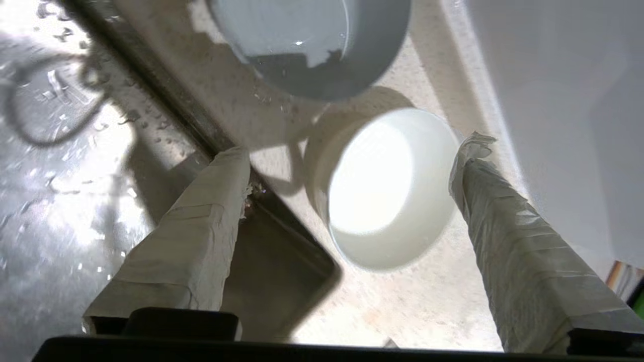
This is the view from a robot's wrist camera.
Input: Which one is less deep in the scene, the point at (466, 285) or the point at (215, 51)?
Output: the point at (215, 51)
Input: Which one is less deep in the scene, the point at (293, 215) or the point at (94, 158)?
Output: the point at (293, 215)
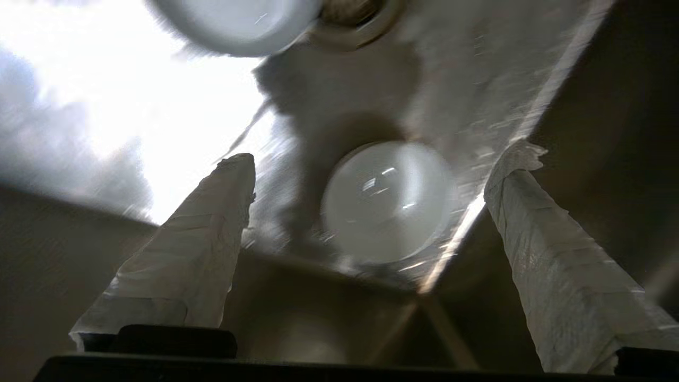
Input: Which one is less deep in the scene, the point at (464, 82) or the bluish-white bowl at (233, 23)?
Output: the bluish-white bowl at (233, 23)
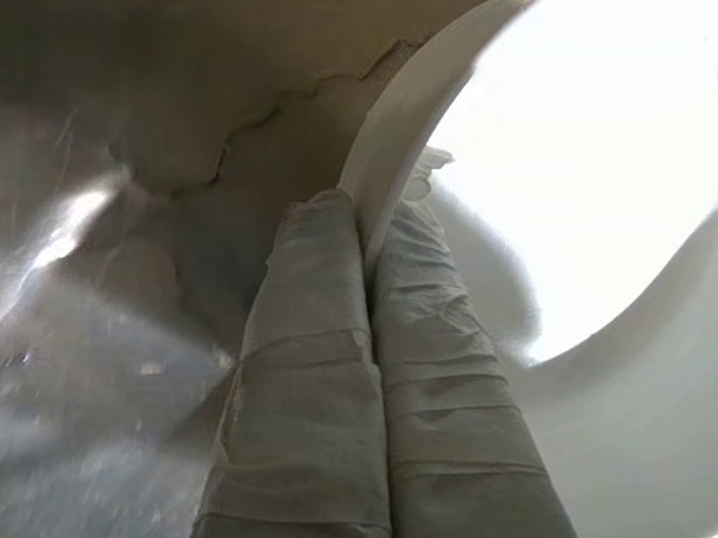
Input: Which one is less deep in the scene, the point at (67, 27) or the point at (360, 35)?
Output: the point at (67, 27)
